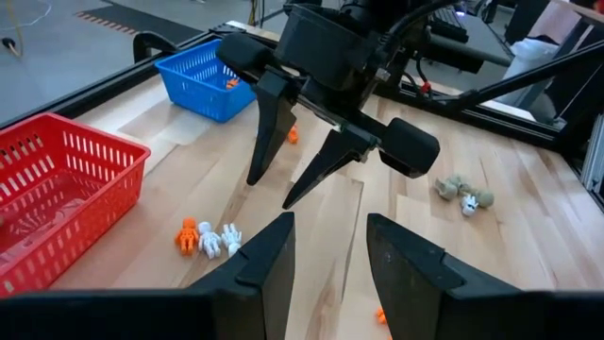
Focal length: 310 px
<question>How much further along its pointing direction must the tool tip go to reach the level of the white skeleton at <209, 246>?
A) 8 inches
B) 5 inches</question>
<answer>B)</answer>
<question>how much sideways and how much vertical for the gripper to target the white skeleton at <209, 246>
A) right by 4 inches, up by 4 inches
B) left by 4 inches, down by 4 inches
C) left by 4 inches, up by 4 inches
D) right by 4 inches, down by 4 inches</question>
<answer>B)</answer>
